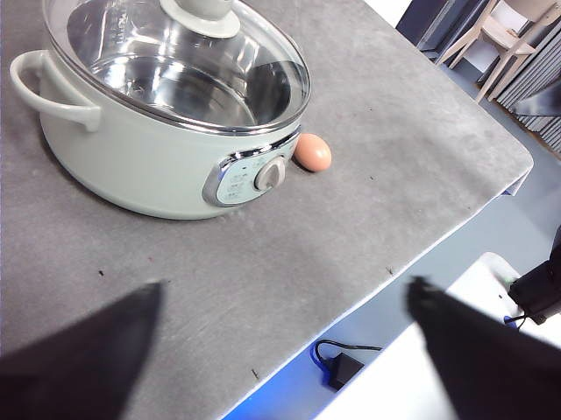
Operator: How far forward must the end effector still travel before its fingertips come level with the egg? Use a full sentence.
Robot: Moving straight along its axis, the tool tip reaches the level of the egg after 40.0 cm.
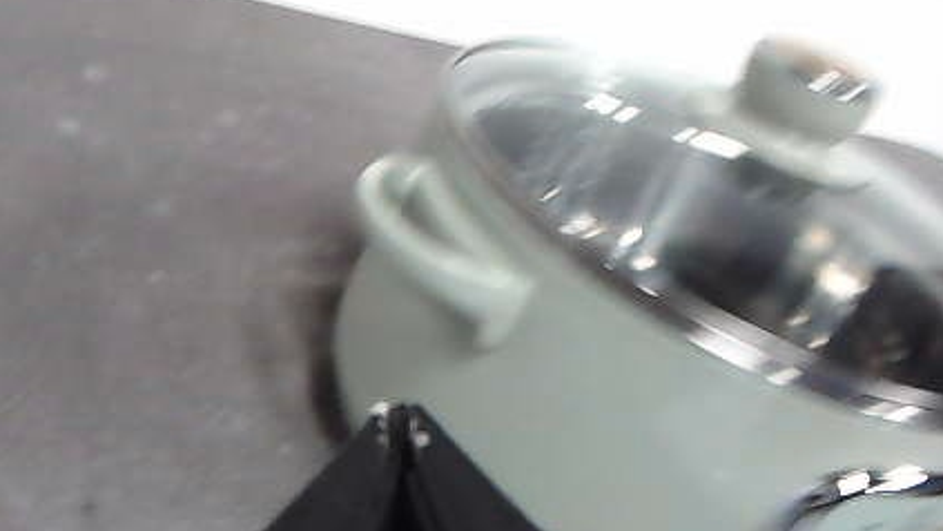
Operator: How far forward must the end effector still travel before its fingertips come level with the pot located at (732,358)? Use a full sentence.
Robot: Moving straight along its axis, the tool tip reaches the level of the pot after 13.1 cm.
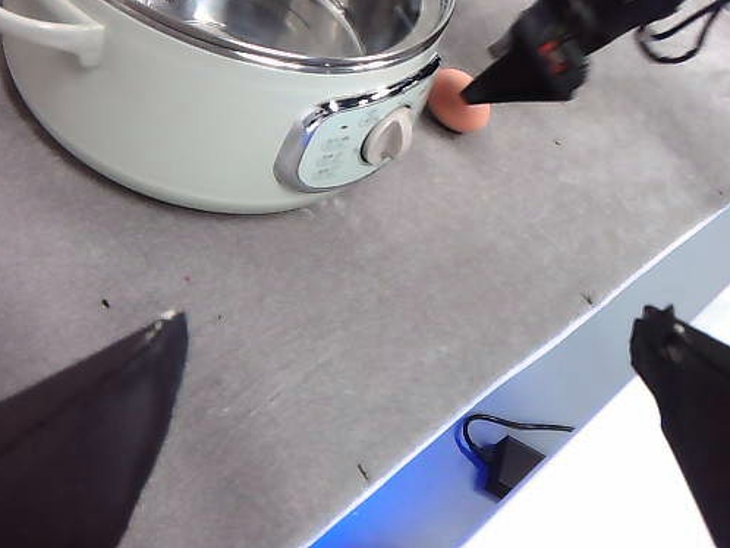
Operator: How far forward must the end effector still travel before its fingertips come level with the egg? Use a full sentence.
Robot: Moving straight along its axis, the tool tip reaches the level of the egg after 39.9 cm.
